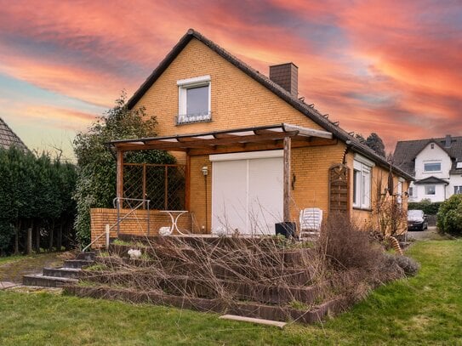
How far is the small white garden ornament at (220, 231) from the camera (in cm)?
958.6
